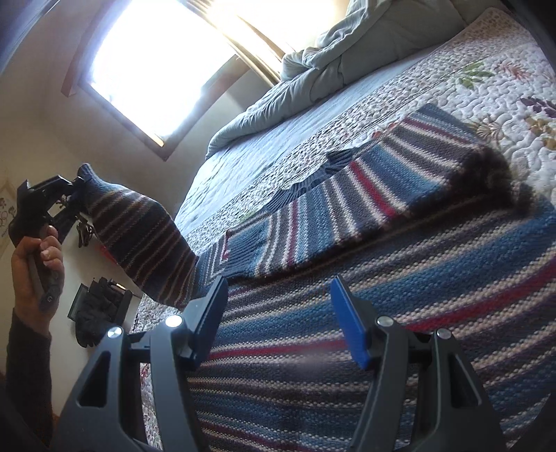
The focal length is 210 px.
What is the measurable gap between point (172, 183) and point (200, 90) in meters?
1.097

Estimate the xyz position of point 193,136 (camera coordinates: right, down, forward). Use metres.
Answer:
(-0.855, -0.911, 1.865)

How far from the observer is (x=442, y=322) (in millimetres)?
98

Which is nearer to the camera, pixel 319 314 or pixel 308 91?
pixel 319 314

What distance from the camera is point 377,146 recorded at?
0.860 feet

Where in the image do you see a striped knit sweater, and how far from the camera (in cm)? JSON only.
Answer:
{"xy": [312, 346], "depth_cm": 15.8}

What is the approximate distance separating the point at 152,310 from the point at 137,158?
2.142 metres

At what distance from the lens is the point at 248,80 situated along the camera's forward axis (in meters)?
1.500

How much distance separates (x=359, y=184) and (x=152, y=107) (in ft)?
7.648

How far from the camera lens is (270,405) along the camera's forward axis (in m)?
0.146

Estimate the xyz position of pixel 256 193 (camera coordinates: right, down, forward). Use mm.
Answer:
(-56, -87, 531)

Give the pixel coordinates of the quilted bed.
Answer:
(486, 52)

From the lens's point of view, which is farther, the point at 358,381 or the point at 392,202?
the point at 392,202

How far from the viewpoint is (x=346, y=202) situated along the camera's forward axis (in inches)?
9.69

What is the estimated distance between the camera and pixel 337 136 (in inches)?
15.79

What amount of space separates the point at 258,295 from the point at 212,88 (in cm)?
196.7

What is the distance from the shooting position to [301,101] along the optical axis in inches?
27.53

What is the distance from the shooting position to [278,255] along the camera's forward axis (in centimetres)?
26.8

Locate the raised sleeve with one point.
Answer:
(139, 232)

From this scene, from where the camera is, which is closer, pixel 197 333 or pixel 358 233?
pixel 197 333
